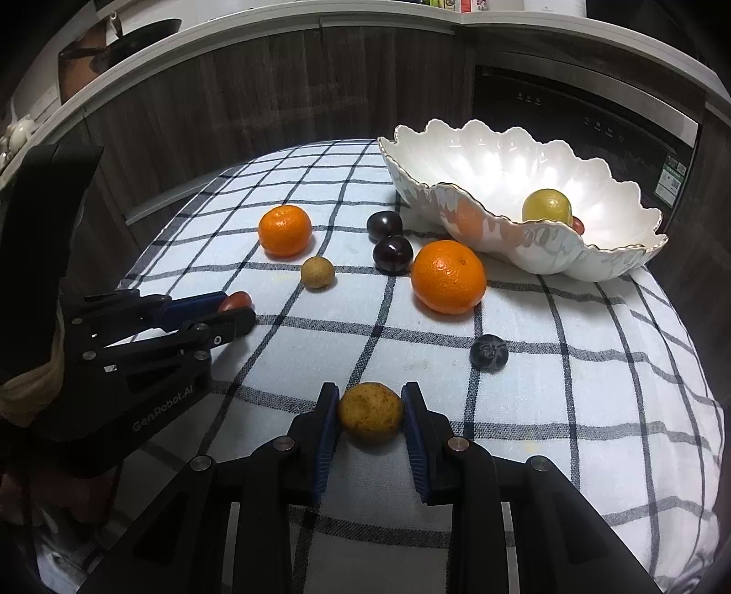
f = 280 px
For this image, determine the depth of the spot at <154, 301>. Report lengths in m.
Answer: Approx. 0.132 meters
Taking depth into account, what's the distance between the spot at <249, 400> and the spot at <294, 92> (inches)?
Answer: Approx. 25.9 inches
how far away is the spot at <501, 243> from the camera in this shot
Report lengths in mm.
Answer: Approx. 157 millimeters
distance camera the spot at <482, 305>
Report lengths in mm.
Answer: Approx. 175 millimeters
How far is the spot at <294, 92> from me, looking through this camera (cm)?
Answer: Approx. 47.7 centimeters
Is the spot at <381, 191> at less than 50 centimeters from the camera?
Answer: Yes
